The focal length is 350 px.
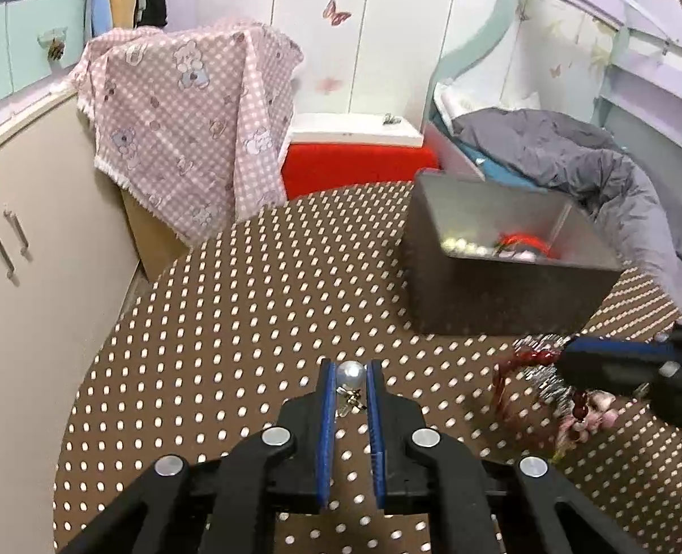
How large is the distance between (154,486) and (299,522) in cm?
9.9

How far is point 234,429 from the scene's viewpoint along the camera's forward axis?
159 millimetres

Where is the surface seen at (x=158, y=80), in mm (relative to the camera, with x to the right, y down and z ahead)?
(-465, -499, 694)

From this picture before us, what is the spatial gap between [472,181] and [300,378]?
182 millimetres

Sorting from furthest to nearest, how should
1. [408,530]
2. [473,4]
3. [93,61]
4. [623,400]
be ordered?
[473,4], [93,61], [623,400], [408,530]

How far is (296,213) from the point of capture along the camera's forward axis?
30.3cm

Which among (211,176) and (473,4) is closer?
(211,176)

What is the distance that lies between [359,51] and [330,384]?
1.615 meters

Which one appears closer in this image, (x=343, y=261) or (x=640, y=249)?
(x=343, y=261)

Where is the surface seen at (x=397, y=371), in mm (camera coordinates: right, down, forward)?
(32, 54, 195)

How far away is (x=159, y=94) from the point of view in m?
0.722

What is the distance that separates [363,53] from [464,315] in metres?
1.532

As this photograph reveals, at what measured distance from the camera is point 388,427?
0.272ft

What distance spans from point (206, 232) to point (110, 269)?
0.330 meters

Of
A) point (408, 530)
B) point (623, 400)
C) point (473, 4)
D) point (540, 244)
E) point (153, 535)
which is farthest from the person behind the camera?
point (473, 4)

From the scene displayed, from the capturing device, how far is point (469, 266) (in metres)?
0.175

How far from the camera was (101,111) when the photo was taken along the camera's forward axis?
677 mm

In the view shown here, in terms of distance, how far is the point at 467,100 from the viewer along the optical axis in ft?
4.629

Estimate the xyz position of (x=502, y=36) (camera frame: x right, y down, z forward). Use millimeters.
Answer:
(770, -1173, 1262)

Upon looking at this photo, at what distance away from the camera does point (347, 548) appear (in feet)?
0.394

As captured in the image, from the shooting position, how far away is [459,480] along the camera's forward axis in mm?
60

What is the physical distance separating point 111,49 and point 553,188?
4.745 ft
